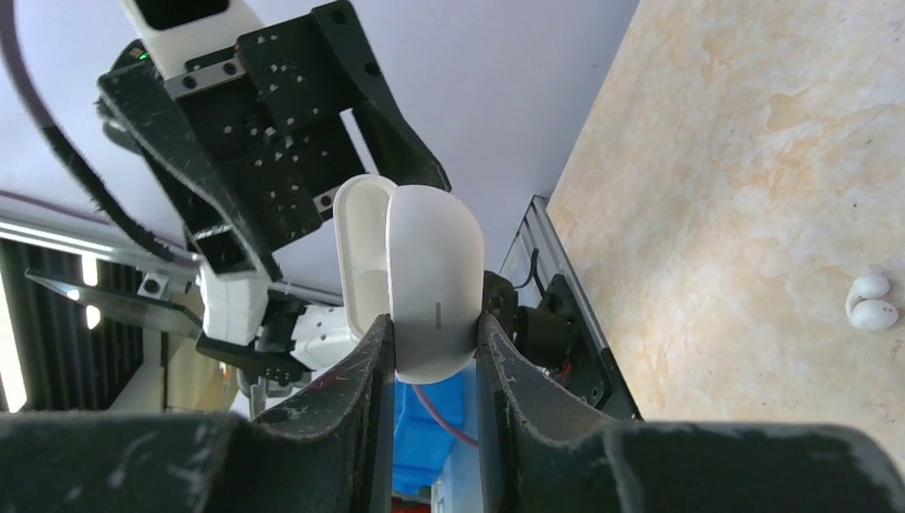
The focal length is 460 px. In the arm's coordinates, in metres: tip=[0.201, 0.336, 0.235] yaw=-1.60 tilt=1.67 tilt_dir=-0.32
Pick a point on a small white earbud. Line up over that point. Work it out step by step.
Small white earbud: pixel (872, 312)
Going straight down, the gripper lands at: (440, 323)
Offset right in the image ≈ 0.030 m
Offset up in the image ≈ 0.055 m
Image right, in the arm's axes = (cos(yaw), sin(yaw)) = (cos(-1.60), sin(-1.60)) = (-0.029, -1.000)
Image up, in the arm's axes = (-sin(yaw), cos(yaw)) = (1.000, -0.029)
Move = offset right × image right + offset up × image up = 0.030 × (-0.029, -1.000) + 0.055 × (1.000, -0.029) = (0.054, -0.032) m
Goal = tip + move = (0.201, 0.336) + (0.054, -0.032) = (0.255, 0.304) m
Distance to move = √(0.054² + (-0.032)²) = 0.063 m
Lined up before moving (within 0.02 m)? 0.063 ≥ 0.02, so no
